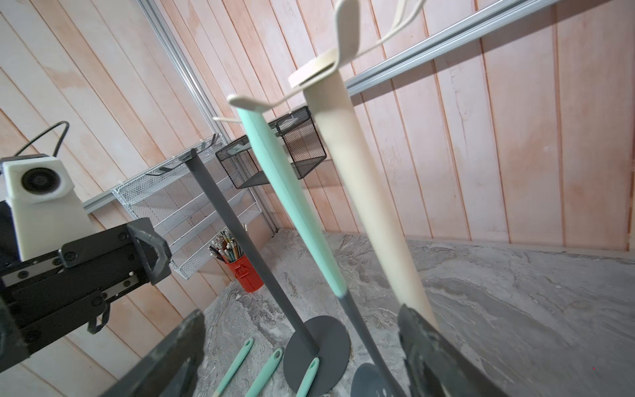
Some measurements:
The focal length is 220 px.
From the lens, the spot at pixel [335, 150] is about 11.3 centimeters away.
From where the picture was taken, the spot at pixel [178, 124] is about 75.5 centimeters away.
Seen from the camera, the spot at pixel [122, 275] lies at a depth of 22.2 centimeters.
